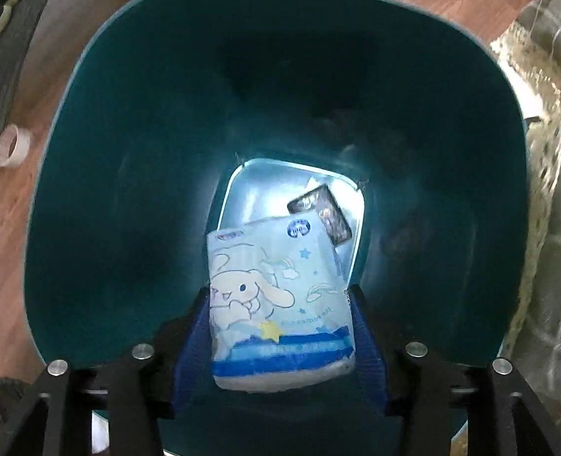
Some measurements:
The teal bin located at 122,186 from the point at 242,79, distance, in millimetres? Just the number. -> 123
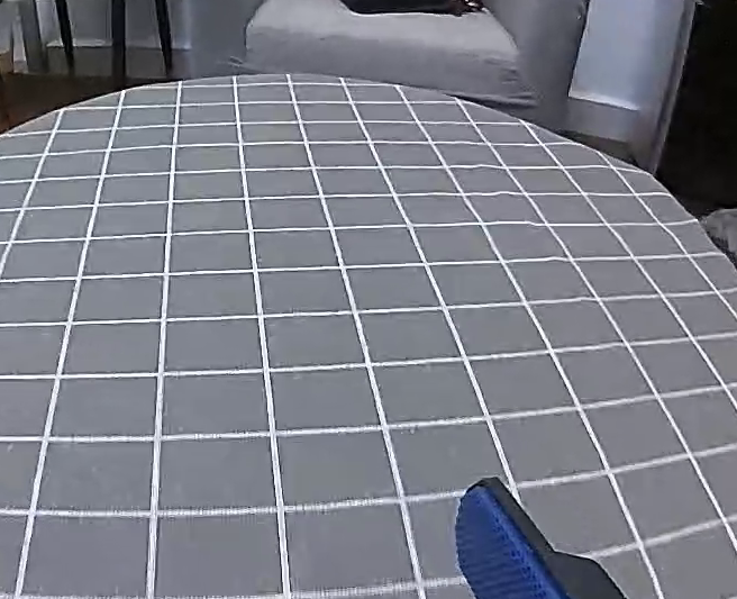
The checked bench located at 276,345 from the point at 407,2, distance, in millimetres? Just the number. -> 1119
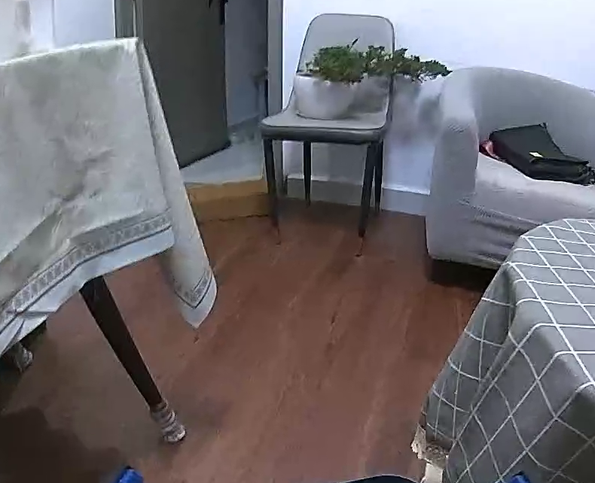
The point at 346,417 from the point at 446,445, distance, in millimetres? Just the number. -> 447
